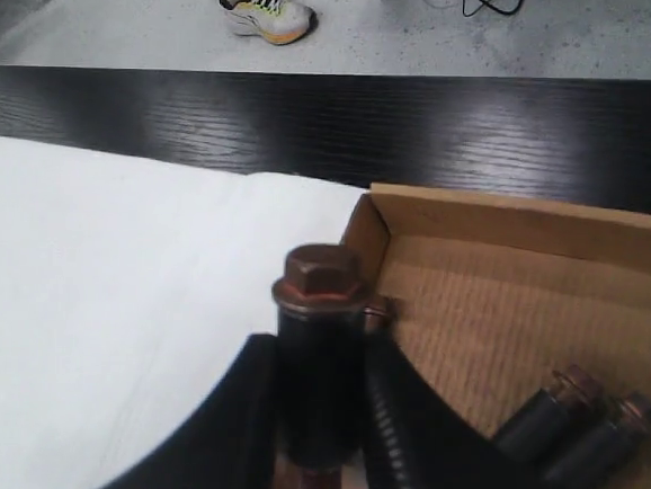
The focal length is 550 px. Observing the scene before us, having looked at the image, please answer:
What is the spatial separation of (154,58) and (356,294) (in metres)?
1.728

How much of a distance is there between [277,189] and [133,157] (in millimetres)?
129

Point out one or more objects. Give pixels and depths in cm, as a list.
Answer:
- sleeved bolt (320, 287): 10.4 cm

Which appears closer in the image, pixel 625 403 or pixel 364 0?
pixel 625 403

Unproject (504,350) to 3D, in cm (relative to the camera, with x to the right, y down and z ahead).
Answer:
(7.7, 4.6, 24.3)

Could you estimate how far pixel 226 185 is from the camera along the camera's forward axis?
34.4 centimetres

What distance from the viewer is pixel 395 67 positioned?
130.5 cm

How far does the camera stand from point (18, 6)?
206.6 cm

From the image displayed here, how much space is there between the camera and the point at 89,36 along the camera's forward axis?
1812mm

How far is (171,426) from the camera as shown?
0.295 m

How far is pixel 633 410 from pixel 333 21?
139.5 centimetres

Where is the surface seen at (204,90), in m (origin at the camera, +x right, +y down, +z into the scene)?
(-0.086, -0.109, 0.387)

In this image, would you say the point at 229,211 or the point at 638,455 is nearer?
the point at 638,455

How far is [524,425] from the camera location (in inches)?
8.46

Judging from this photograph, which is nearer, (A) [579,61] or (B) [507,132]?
(B) [507,132]

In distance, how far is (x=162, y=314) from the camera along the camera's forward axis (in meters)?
0.325

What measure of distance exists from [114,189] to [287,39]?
3.951ft

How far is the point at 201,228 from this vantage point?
0.339 metres
